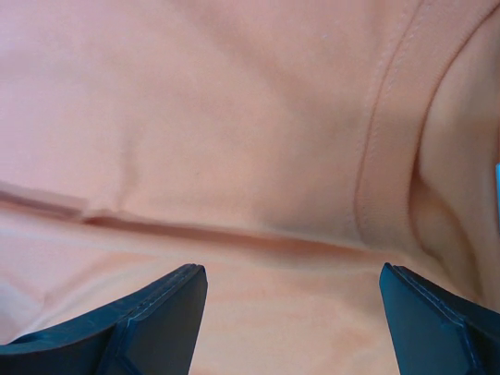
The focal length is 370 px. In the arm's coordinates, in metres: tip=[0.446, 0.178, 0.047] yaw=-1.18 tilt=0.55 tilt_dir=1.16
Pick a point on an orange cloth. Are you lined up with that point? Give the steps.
Orange cloth: at (290, 147)
Where the gripper would land: (316, 228)
Offset right in the image ≈ -0.014 m
Offset up in the image ≈ 0.039 m
Image right, in the arm's axes = (cos(yaw), sin(yaw)) = (cos(-1.18), sin(-1.18)) = (0.381, -0.925)
Image up, in the arm's axes = (-sin(yaw), cos(yaw)) = (0.925, 0.381)
Move = offset right × image right + offset up × image up = -0.014 × (0.381, -0.925) + 0.039 × (0.925, 0.381) = (0.031, 0.028) m
Goal = tip + move = (0.446, 0.178) + (0.031, 0.028) = (0.477, 0.206) m
Length of the move = √(0.031² + 0.028²) = 0.042 m
Lined up (within 0.02 m)? 0.042 ≥ 0.02, so no
